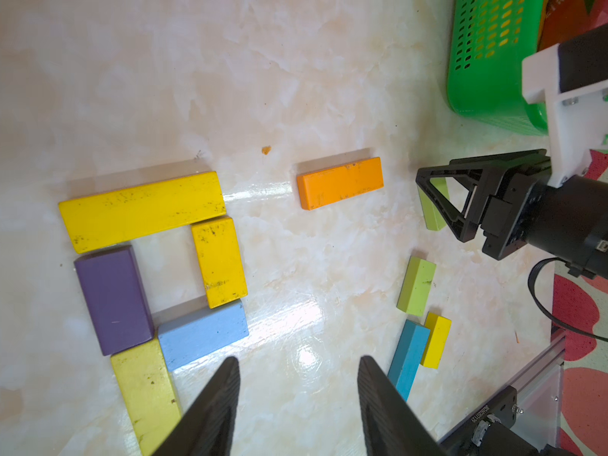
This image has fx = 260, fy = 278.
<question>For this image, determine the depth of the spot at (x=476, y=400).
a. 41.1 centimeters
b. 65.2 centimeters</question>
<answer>a</answer>
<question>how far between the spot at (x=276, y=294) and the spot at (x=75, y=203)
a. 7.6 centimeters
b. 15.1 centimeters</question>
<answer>b</answer>
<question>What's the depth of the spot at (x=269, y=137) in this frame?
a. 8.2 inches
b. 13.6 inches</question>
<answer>a</answer>
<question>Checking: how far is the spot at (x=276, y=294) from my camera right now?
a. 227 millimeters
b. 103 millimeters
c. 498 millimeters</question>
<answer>a</answer>
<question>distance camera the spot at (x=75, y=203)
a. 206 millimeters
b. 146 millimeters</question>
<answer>b</answer>
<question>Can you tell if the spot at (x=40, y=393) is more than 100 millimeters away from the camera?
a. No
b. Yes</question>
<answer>b</answer>
